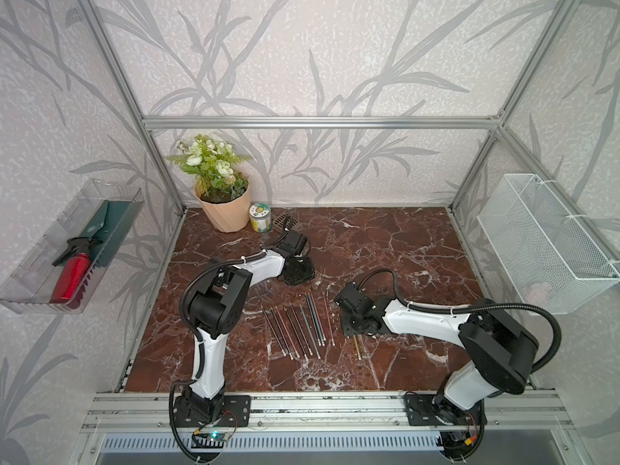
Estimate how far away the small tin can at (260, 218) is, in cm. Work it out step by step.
Actual span ≈ 12.1 cm
Opposite edges: (260, 202), (260, 233)
Apparent span = 233 - 202 = 31 px
Focal length ≈ 290 px
Depth = focal length × actual span / apparent span = 290 × 12.1 / 31 = 113.2 cm
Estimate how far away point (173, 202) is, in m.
1.21
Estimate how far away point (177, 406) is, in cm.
75.3
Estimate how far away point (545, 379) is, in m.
0.82
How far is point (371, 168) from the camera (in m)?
1.14
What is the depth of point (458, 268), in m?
1.04
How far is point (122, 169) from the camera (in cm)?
90.0
